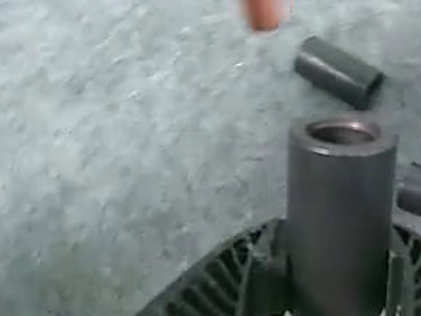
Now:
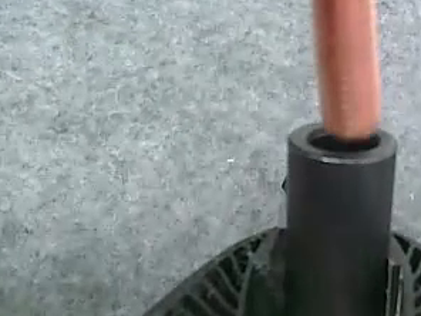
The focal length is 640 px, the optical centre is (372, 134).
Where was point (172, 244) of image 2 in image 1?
[211, 158]
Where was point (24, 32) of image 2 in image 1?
[12, 14]
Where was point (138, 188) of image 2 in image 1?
[164, 119]
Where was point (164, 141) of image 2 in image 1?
[172, 69]
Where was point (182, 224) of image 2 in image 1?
[214, 137]
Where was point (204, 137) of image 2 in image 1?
[208, 52]
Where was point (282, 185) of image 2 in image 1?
[293, 72]
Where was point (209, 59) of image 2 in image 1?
out of view
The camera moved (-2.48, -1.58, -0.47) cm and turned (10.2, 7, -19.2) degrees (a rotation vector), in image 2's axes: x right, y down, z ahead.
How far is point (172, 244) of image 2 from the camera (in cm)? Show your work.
Same point in image 1: (211, 158)
Lens distortion: small
Corrected for the turn = (211, 158) rotated by (-10.2, -7, 19.2) degrees = (104, 204)
Disparity in x = 104 - 172 = -68 px
Pixels from centre = 104 - 372 = -268 px
Depth = (focal length × move right - pixels from centre × move ahead) / disparity = (640 × (-2.48) - (-268) × (-0.47)) / (-68) = (-1587.2 - 125.96) / (-68) = -1713.16 / (-68) = 25.2 cm
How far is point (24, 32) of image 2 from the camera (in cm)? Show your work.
Same point in image 1: (12, 14)
Lens distortion: small
Corrected for the turn = (12, 14) rotated by (-10.2, -7, 19.2) degrees = (-38, -6)
Disparity in x = -38 - 24 = -62 px
Pixels from centre = -38 - 372 = -410 px
Depth = (focal length × move right - pixels from centre × move ahead) / disparity = (640 × (-2.48) - (-410) × (-0.47)) / (-62) = (-1587.2 - 192.7) / (-62) = -1779.9 / (-62) = 28.7 cm
